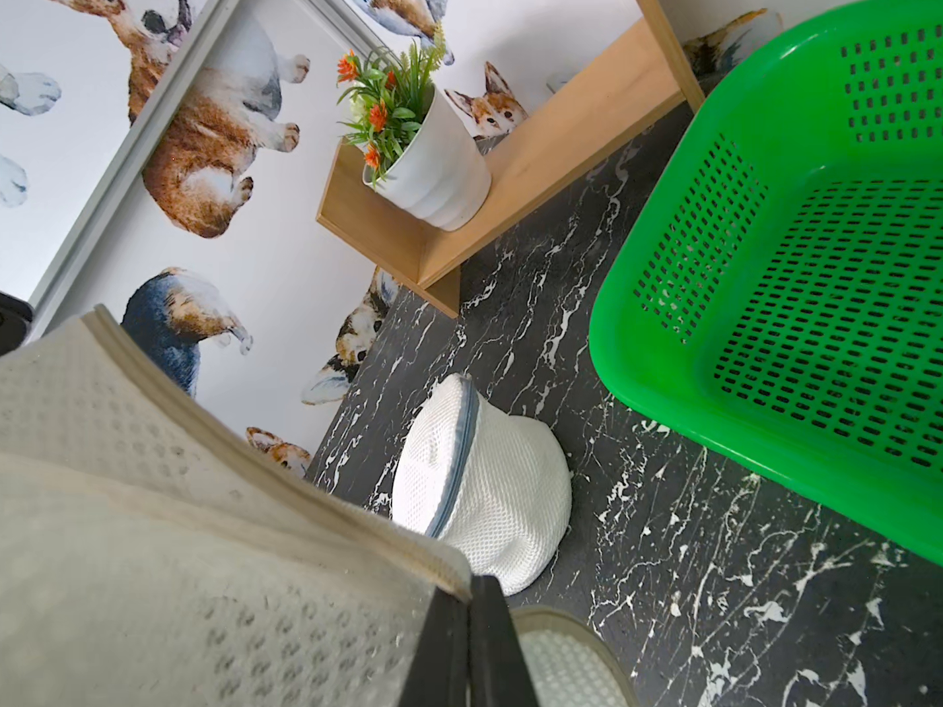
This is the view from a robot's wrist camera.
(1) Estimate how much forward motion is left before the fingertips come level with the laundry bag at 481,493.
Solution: 0.185 meters.
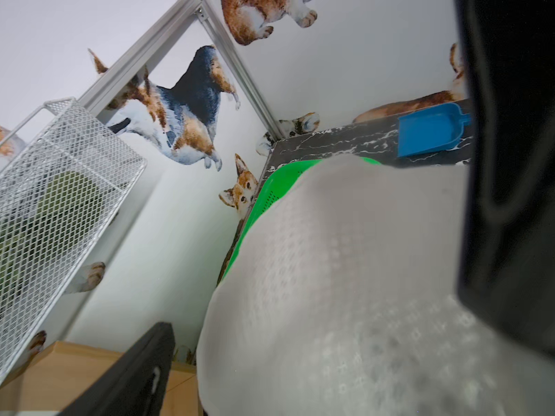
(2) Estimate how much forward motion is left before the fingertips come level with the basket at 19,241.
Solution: 0.130 meters.
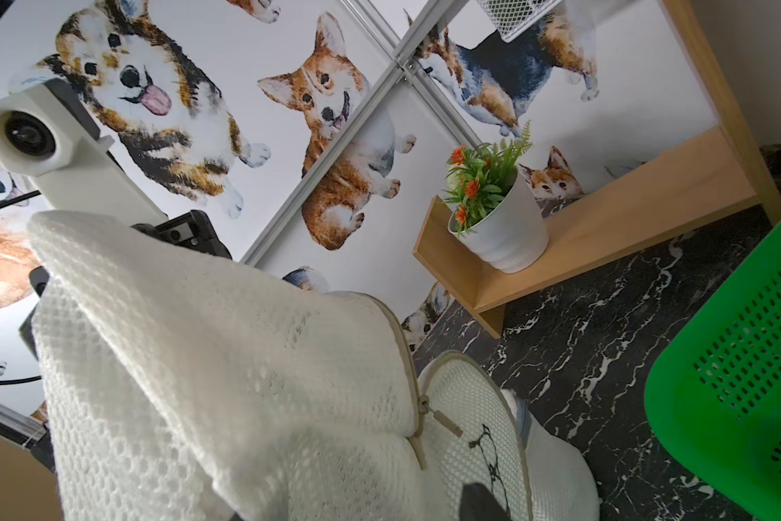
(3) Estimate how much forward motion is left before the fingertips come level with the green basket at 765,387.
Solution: 0.176 meters.
